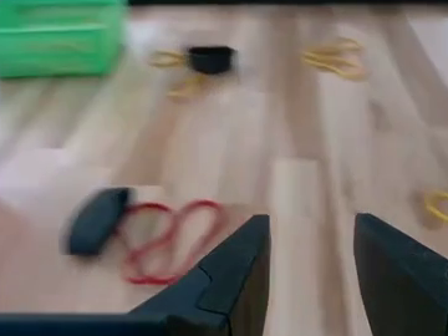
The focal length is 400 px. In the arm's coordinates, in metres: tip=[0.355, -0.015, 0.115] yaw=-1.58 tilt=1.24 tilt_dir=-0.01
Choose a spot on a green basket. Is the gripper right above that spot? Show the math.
Green basket: pixel (37, 34)
Where the gripper would land: below the picture
Gap right in the picture ~ -0.247 m
Gap up in the picture ~ 0.309 m
Picture right, in the arm's axes = (cos(yaw), sin(yaw)) = (cos(-1.58), sin(-1.58)) = (-0.009, -1.000)
Picture up, in the arm's axes = (-sin(yaw), cos(yaw)) = (1.000, -0.009)
Move = gap right * picture right + gap up * picture up = -0.247 * (-0.009, -1.000) + 0.309 * (1.000, -0.009) = (0.311, 0.244) m
Goal = tip + move = (0.355, -0.015) + (0.311, 0.244) = (0.666, 0.229) m
Distance to move = sqrt(0.311**2 + 0.244**2) = 0.395 m
Lined up (within 0.02 m)? 0.395 >= 0.02, so no
